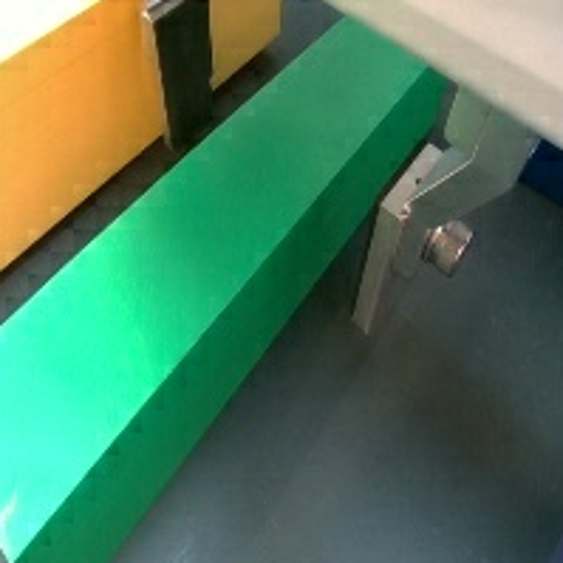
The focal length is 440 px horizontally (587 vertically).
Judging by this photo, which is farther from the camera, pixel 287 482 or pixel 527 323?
pixel 527 323

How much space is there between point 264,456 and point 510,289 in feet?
0.332

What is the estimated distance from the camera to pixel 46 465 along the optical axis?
83mm

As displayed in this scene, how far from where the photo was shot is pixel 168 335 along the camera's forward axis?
3.95 inches

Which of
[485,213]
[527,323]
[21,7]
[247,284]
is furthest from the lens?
[485,213]

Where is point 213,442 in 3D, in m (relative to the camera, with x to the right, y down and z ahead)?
(-0.020, 0.035, 0.127)

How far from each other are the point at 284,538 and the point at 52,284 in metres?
0.077

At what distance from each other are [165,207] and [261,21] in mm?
123

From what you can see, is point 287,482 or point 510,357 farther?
point 510,357

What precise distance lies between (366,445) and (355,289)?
4.1cm

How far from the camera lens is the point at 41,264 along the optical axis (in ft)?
0.498

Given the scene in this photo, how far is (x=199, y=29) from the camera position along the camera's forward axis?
0.165 m

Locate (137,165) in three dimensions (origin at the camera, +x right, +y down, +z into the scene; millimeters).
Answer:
(-60, -36, 181)

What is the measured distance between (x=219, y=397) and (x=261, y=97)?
0.244ft

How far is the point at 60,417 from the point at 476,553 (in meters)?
0.108

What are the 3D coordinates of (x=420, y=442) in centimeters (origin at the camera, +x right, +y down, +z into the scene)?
(4.1, 3.6, 13.3)

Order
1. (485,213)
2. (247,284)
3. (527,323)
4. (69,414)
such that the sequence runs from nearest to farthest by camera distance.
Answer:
1. (69,414)
2. (247,284)
3. (527,323)
4. (485,213)

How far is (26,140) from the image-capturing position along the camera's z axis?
135 mm

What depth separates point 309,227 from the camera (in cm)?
13.0

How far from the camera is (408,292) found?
16.0 centimetres

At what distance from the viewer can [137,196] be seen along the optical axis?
0.172 meters

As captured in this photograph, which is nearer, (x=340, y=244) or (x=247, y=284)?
(x=247, y=284)

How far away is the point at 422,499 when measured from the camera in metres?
0.125
